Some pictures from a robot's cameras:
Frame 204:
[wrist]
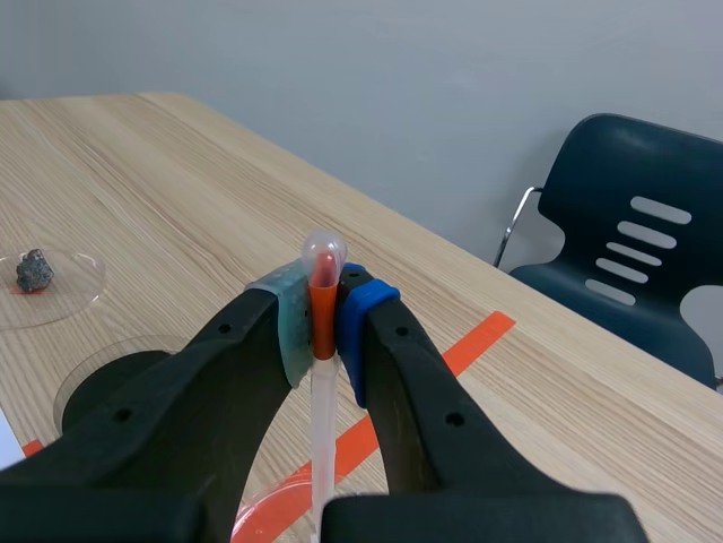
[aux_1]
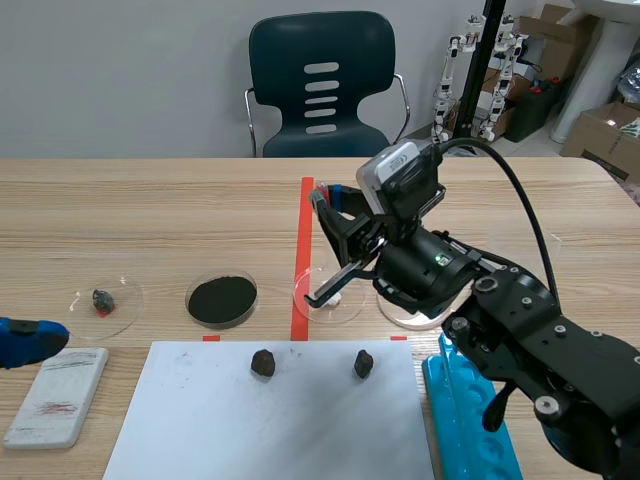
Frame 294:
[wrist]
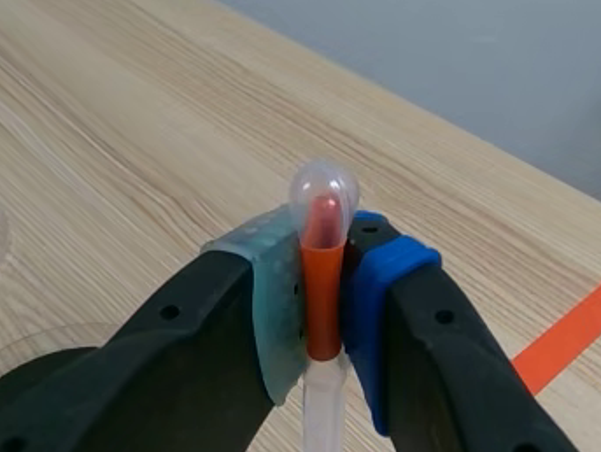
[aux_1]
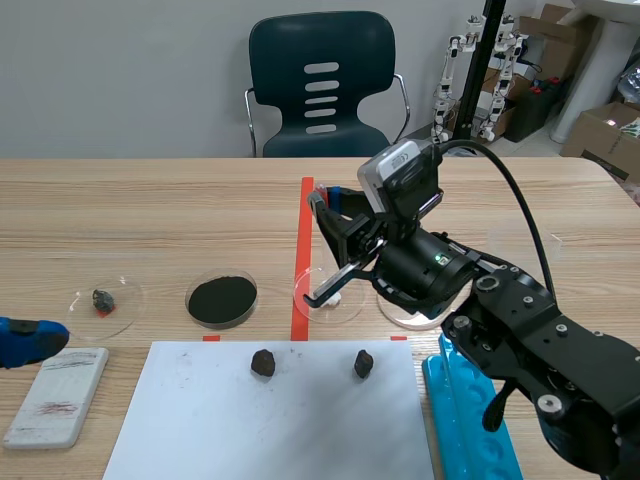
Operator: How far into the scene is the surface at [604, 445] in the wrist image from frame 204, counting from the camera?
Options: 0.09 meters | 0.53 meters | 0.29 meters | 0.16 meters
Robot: 0.29 meters
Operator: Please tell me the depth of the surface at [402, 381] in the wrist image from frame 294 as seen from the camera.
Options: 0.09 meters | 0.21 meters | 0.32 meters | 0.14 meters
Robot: 0.09 meters
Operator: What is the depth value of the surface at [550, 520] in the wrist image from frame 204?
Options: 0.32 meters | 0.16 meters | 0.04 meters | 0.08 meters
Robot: 0.04 meters
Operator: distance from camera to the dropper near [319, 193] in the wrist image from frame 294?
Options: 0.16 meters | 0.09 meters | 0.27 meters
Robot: 0.09 meters
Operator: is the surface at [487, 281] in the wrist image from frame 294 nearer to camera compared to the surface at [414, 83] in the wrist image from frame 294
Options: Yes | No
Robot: Yes
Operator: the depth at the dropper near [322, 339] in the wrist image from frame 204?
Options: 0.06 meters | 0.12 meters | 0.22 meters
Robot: 0.12 meters
